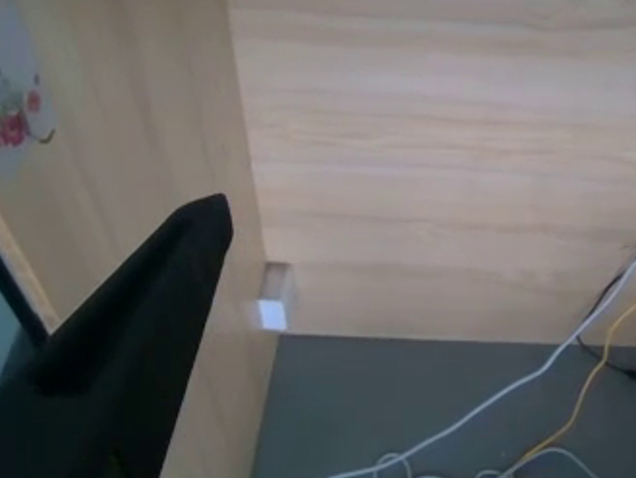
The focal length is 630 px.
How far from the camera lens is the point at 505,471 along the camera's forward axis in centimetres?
104.1

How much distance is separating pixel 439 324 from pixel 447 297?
0.083 meters

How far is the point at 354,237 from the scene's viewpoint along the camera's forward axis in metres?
1.024

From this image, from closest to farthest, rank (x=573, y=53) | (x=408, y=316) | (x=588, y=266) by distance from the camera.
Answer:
1. (x=573, y=53)
2. (x=588, y=266)
3. (x=408, y=316)

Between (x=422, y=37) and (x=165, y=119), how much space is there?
331 millimetres

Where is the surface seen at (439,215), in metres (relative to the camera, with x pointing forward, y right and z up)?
(0.974, 0.192, 0.034)

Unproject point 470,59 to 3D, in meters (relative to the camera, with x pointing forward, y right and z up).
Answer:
(0.772, 0.192, 0.223)

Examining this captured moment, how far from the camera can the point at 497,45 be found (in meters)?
0.755

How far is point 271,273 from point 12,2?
0.712 m

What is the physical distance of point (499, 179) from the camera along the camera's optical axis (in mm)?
907

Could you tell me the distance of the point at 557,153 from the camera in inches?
33.97

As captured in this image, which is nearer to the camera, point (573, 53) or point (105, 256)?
point (105, 256)

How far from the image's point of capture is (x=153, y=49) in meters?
0.572

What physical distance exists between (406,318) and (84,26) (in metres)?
0.834

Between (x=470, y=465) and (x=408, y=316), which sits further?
(x=408, y=316)

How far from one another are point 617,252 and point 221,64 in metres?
0.688

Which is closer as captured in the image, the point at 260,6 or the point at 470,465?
the point at 260,6

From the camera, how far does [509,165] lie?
0.887 meters

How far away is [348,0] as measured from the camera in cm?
73.7

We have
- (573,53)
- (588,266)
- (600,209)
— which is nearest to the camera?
(573,53)

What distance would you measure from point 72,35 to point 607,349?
1061mm

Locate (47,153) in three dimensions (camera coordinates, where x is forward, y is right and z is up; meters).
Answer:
(0.436, -0.167, 0.053)

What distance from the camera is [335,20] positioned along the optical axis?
29.78 inches
